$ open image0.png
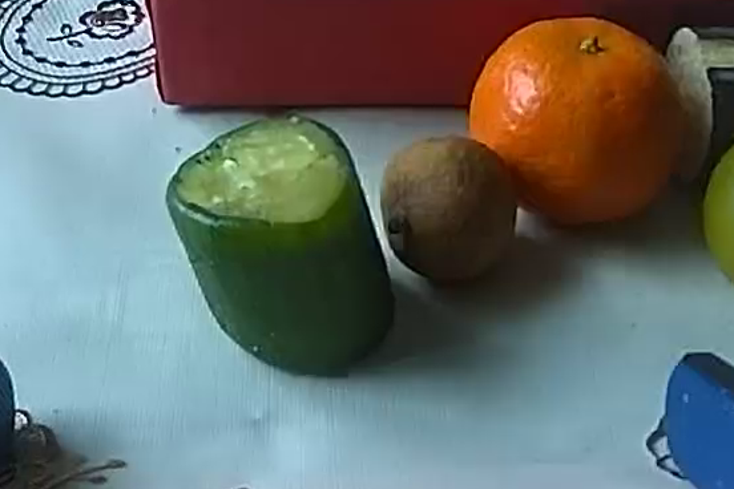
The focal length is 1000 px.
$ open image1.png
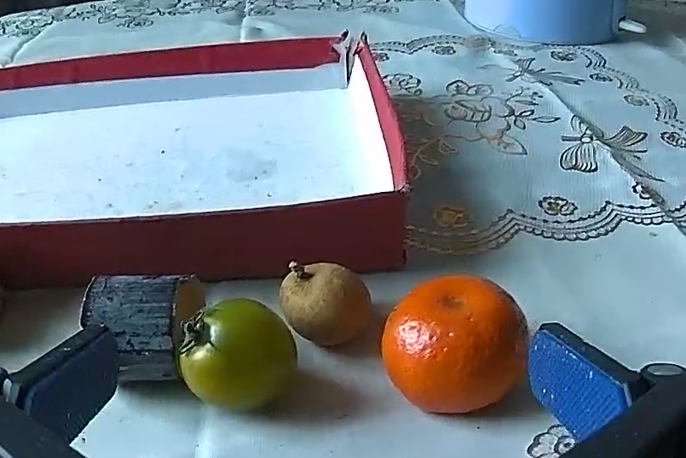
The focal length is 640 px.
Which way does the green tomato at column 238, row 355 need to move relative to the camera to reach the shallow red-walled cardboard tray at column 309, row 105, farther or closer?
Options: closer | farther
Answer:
farther
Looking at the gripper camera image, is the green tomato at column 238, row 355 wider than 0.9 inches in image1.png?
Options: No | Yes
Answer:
Yes
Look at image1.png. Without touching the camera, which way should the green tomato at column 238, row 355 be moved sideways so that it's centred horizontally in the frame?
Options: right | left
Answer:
right
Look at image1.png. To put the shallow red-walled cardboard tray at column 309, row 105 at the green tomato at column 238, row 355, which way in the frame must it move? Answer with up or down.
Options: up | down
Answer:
down
